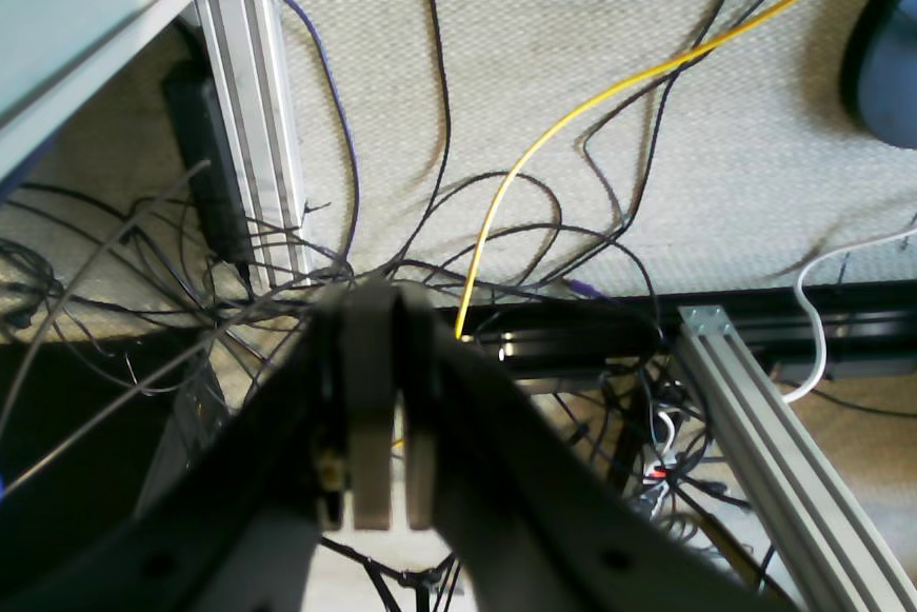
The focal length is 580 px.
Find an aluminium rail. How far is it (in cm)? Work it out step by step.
Position in the image: (777, 459)
Edge pixels: (780, 555), (857, 503)
Size in pixels = √((857 − 780)² + (555 − 503)²) = 93 px
Actual size ≈ 7.9 cm
Distance = focal length × actual size / size in pixels = 580 × 7.9 / 93 = 49.3 cm
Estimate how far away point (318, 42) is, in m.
0.518
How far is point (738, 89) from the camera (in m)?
0.559
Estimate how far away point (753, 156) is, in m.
0.605
